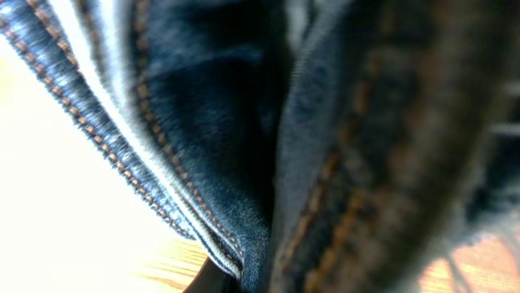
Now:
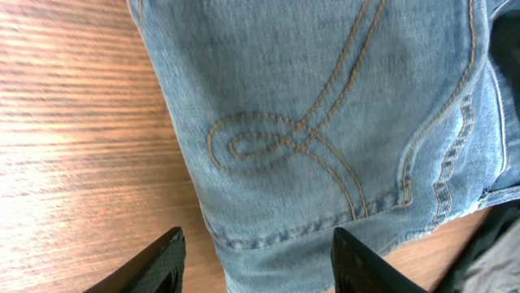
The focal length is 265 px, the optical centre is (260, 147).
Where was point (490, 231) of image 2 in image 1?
out of view
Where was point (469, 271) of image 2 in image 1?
out of view
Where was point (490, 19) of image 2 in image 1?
out of view
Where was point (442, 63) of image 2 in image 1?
out of view
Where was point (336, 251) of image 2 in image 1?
on the gripper
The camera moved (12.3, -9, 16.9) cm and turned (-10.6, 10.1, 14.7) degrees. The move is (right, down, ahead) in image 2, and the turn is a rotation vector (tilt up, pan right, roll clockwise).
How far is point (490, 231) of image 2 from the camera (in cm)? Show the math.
Same point in image 1: out of view, so can't triangulate
Depth ≈ 35.6 cm
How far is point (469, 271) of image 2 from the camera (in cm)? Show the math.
Same point in image 1: out of view, so can't triangulate
Depth ≈ 37.9 cm
